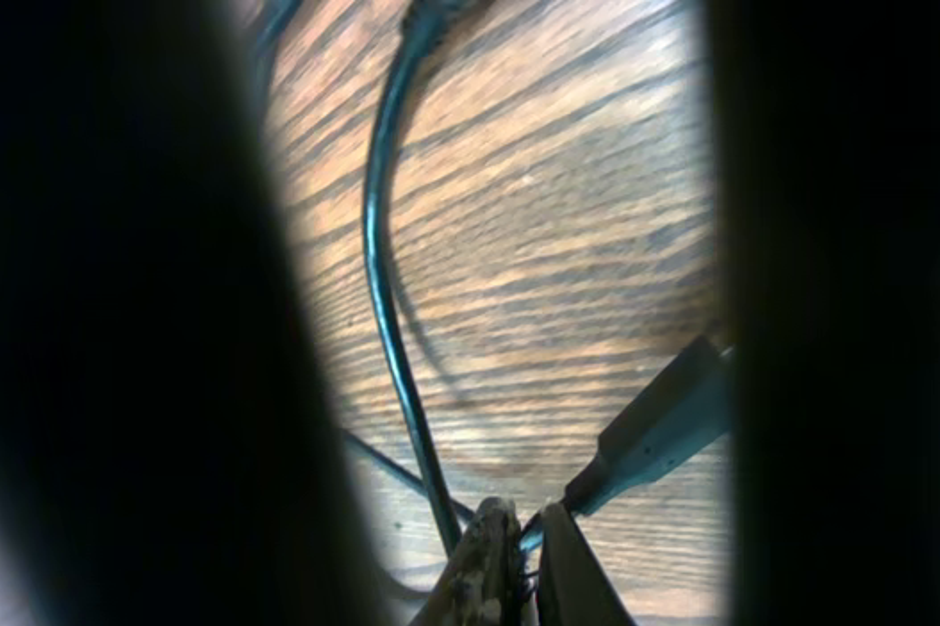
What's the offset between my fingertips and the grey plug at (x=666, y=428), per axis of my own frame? That's 25mm to the right, 5mm up and 22mm forward.
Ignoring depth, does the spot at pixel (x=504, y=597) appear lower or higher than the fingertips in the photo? The spot at pixel (x=504, y=597) is lower in the photo.
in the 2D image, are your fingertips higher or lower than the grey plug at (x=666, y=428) In the 2D image, the fingertips appear lower than the grey plug at (x=666, y=428).
